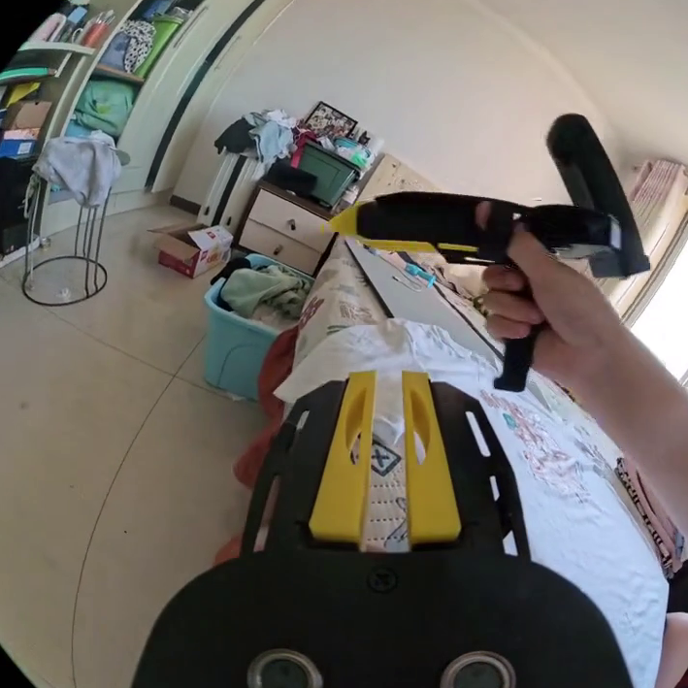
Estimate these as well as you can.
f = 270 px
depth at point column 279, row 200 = 1.59m.
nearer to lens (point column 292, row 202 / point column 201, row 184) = Point column 292, row 202.
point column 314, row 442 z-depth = 0.09m.
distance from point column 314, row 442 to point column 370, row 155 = 2.23m.
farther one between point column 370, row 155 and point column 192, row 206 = Point column 192, row 206.
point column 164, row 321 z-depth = 1.00m.
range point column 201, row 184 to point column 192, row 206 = 0.20m.
